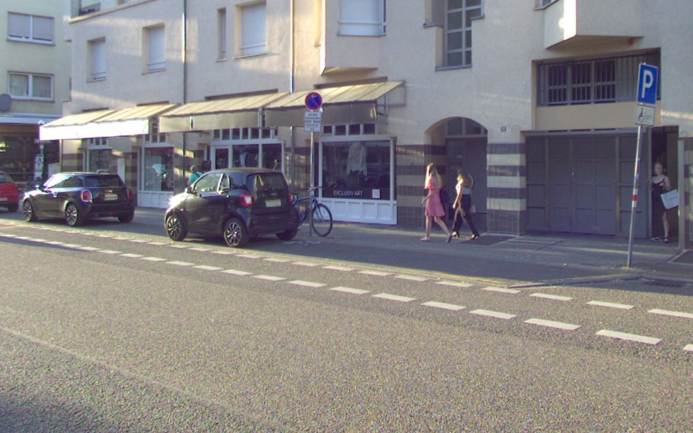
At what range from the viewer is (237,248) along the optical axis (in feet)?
40.9

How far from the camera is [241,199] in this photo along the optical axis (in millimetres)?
12398

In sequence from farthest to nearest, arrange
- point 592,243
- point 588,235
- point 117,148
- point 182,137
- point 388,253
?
point 117,148 → point 182,137 → point 588,235 → point 592,243 → point 388,253

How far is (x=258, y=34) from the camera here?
19.0m

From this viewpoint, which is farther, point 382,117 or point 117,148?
point 117,148

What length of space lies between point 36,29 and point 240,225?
2760cm

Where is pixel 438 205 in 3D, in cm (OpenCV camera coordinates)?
(192, -23, 1298)

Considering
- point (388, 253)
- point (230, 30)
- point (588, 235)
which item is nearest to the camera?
point (388, 253)

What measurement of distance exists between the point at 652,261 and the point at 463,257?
3.13m

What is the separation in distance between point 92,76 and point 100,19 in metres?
2.36

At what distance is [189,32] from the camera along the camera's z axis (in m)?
20.7

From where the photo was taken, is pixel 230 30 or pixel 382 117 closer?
pixel 382 117

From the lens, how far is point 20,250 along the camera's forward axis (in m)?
11.6

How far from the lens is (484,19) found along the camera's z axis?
13816mm

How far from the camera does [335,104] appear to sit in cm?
1511

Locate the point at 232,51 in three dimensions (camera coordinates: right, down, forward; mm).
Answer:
(-3623, -5071, 19430)

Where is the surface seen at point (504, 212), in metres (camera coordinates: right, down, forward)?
(3.53, -0.10, 13.86)

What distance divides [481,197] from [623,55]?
471 centimetres

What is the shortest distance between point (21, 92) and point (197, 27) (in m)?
18.1

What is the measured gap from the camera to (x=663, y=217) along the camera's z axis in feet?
41.3

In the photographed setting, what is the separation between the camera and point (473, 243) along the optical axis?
13104mm

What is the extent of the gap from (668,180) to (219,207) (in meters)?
9.14

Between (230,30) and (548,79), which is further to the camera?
(230,30)
